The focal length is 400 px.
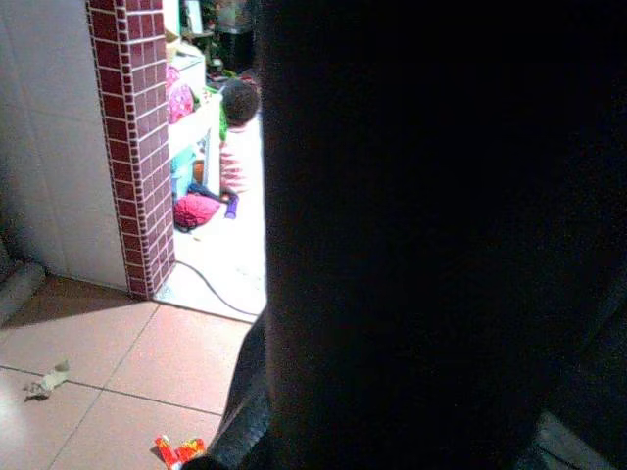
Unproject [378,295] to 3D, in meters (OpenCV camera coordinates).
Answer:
(0.010, 0.010, 0.063)

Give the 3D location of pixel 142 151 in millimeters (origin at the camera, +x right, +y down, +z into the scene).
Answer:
(-385, -177, 905)

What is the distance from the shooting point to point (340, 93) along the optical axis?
0.189 ft

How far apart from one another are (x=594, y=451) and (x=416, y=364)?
3.925 ft

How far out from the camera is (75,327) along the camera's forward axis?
102.1 cm

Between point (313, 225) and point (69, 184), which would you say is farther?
point (69, 184)

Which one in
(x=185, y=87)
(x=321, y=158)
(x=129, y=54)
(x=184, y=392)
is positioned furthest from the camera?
(x=185, y=87)

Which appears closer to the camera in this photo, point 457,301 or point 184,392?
point 457,301

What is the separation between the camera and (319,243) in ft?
0.208

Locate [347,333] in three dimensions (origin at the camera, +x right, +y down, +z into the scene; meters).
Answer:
(0.006, 0.017, 0.067)

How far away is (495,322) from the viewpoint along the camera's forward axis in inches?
2.45

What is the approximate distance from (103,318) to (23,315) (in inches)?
7.53

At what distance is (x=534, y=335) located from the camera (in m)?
0.064

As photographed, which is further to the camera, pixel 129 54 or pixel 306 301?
pixel 129 54

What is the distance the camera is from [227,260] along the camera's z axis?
133.5cm

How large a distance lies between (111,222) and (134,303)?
0.816 ft

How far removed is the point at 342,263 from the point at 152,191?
1.023m

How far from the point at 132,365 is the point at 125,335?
0.315ft

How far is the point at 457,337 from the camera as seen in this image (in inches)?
2.49

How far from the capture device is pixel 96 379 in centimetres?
92.0

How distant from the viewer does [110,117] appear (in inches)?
33.20

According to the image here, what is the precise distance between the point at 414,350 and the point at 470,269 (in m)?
0.016

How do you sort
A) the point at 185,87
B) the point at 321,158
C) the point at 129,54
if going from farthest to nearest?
1. the point at 185,87
2. the point at 129,54
3. the point at 321,158
